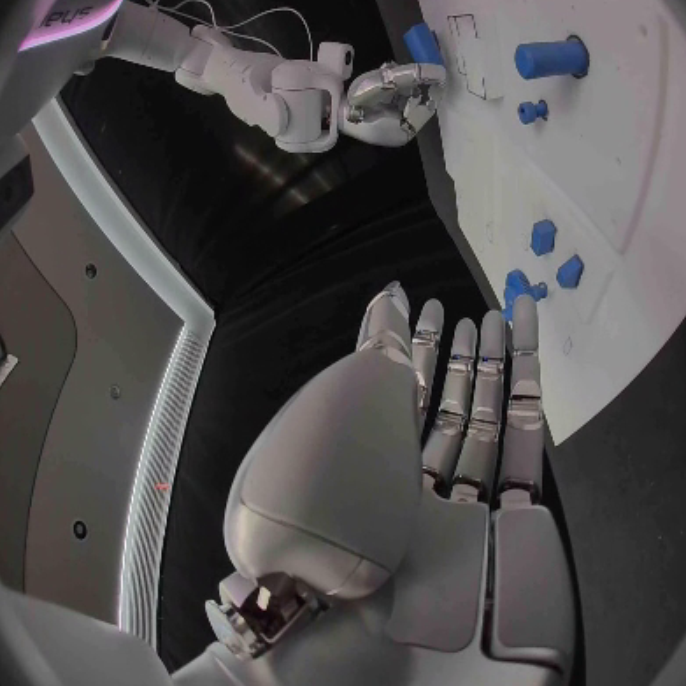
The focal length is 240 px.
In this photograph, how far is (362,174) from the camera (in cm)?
85.5

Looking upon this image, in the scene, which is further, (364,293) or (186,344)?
(186,344)

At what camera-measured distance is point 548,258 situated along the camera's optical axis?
0.15 meters

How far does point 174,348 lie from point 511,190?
1528 millimetres

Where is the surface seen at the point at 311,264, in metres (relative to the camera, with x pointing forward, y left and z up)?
(1.136, 0.155, 0.306)

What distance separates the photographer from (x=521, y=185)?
0.16 m

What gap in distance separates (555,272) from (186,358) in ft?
5.11

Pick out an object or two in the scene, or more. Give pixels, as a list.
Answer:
- board [639,181]

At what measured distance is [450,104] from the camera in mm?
230

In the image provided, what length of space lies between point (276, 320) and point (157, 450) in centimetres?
86.6

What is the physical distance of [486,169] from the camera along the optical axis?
21.1 centimetres

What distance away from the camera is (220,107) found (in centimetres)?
64.6

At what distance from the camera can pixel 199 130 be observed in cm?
69.8

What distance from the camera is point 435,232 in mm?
831

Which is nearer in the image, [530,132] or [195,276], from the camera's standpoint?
[530,132]

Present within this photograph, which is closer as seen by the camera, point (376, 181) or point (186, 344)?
point (376, 181)

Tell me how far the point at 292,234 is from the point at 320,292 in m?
0.28

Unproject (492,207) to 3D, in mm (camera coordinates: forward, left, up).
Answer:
(234, -177, 131)
